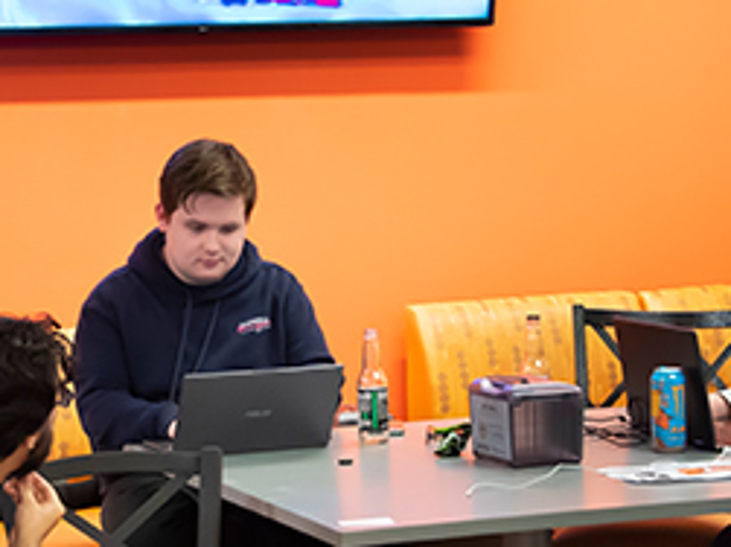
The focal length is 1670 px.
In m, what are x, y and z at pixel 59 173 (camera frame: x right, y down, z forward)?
(-0.88, -0.29, 4.82)

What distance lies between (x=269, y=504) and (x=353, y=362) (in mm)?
2335

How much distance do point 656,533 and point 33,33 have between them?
7.36 ft

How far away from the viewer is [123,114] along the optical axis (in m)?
4.88

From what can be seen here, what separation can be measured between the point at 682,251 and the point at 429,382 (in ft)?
3.61

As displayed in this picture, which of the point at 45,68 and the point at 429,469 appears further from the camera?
the point at 45,68

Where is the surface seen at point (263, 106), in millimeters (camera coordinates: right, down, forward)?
(-306, -500, 5027)

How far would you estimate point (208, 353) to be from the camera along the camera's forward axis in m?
3.76

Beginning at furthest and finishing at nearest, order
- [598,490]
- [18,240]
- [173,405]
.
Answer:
1. [18,240]
2. [173,405]
3. [598,490]

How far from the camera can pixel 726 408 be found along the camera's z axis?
3516mm

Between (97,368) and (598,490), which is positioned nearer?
(598,490)

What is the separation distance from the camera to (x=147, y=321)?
3737 millimetres

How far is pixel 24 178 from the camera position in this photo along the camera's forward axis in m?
4.78

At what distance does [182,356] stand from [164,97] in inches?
54.6

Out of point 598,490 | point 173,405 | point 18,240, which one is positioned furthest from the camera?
point 18,240

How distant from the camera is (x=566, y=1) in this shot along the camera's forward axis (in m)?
5.38

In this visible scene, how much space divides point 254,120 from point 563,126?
104cm

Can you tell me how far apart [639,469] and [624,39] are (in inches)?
104

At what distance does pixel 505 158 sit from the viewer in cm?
534

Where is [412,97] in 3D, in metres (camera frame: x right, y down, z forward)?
(0.14, -0.54, 5.21)

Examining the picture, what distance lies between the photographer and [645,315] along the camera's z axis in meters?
3.73

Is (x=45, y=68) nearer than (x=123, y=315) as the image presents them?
No

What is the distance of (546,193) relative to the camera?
212 inches
